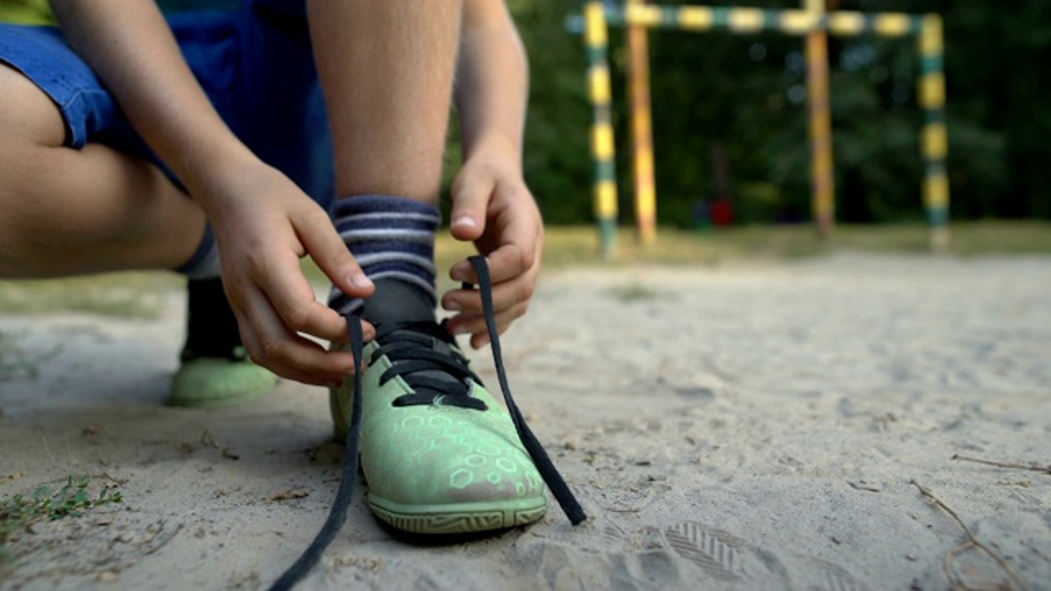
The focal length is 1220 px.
Width of the gray and black striped sock at column 388, row 247 please. Give it in cm. Number only.

7.0

What does the mint green sneaker at column 436, row 439 measure across, in cm? Number only.

7.4

What's the spatial distance between the mint green sneaker at column 436, row 439 and the gray and black striped sock at column 388, row 247, in cm? Number only.

12.8

